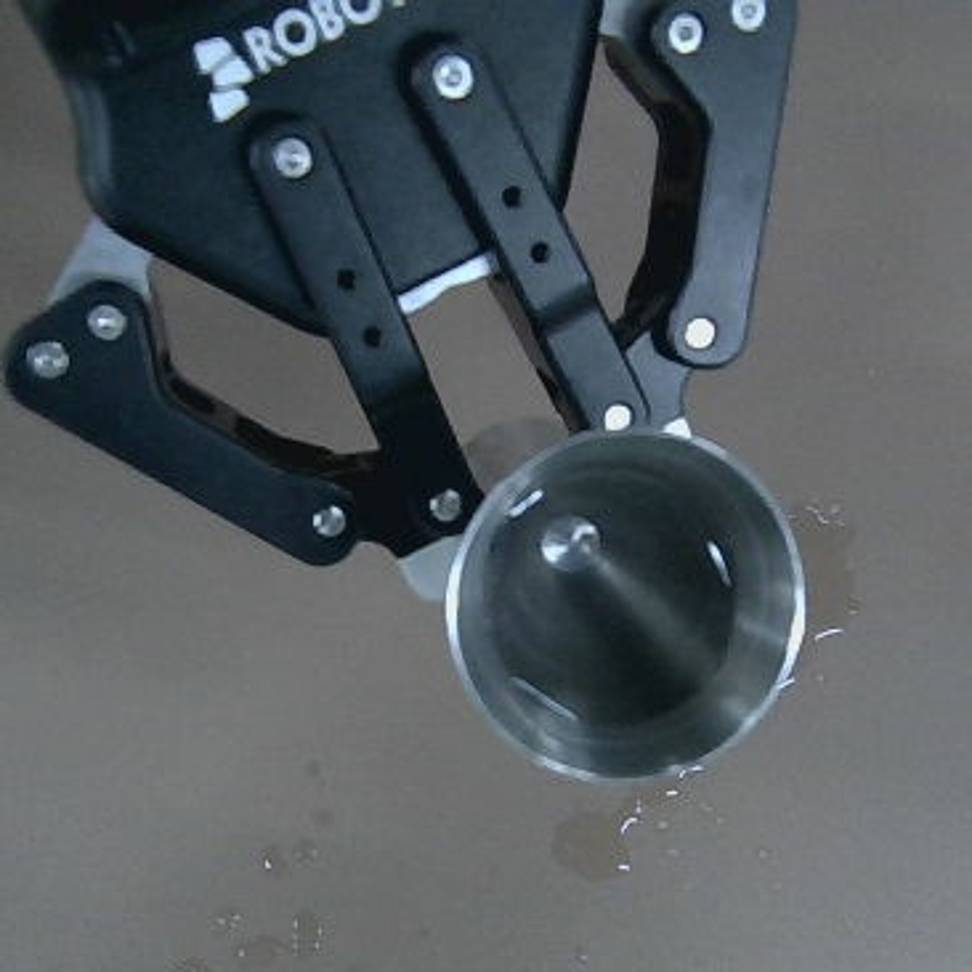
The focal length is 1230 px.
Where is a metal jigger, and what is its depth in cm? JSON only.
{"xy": [628, 596], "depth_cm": 18.6}
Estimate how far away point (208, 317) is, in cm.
36.3
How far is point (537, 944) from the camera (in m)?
0.36
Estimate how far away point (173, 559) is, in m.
0.36
